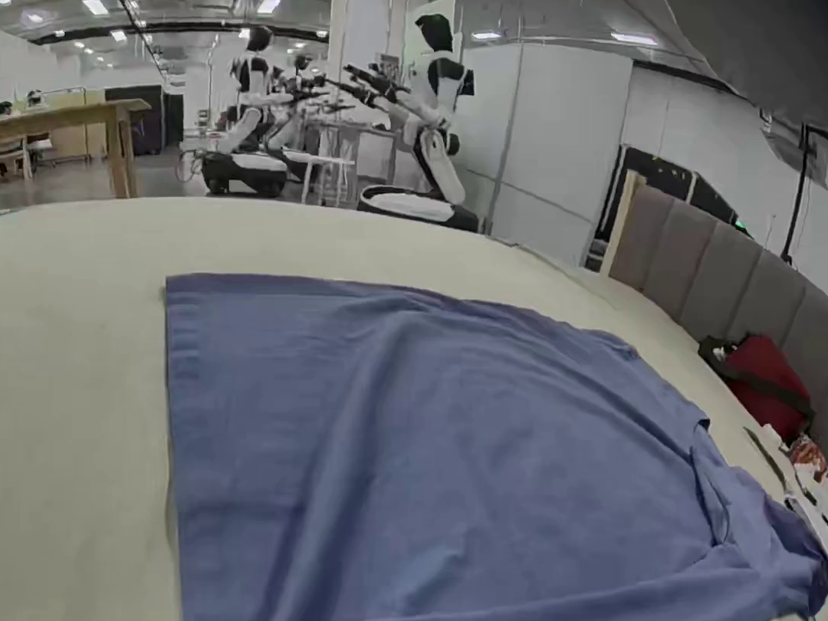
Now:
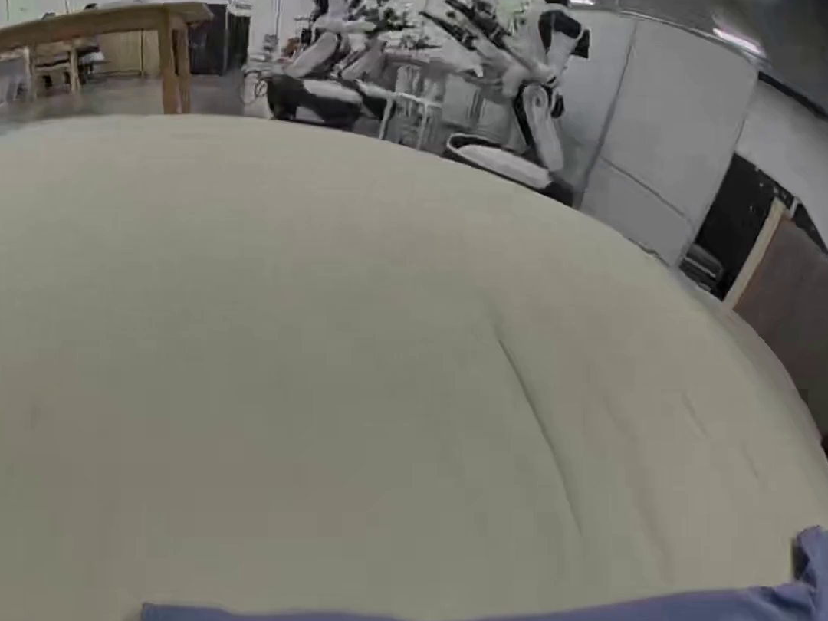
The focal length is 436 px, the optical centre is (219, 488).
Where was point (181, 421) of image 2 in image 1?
[164, 314]
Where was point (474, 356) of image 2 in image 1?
[299, 291]
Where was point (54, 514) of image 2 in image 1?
[118, 335]
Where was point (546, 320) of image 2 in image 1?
[357, 278]
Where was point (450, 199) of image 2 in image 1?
[319, 233]
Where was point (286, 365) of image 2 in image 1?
[206, 298]
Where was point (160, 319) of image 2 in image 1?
[149, 291]
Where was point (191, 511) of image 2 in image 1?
[171, 331]
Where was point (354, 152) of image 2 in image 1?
[259, 213]
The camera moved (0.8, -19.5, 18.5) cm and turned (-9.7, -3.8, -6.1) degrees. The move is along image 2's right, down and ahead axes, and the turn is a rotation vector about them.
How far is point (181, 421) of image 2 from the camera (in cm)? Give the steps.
In image 1: (164, 314)
Lens distortion: too large to triangulate
Depth by eye ≈ 15.3 cm
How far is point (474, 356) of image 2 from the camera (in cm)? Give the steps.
In image 1: (299, 291)
Lens distortion: too large to triangulate
Depth by eye ≈ 18.8 cm
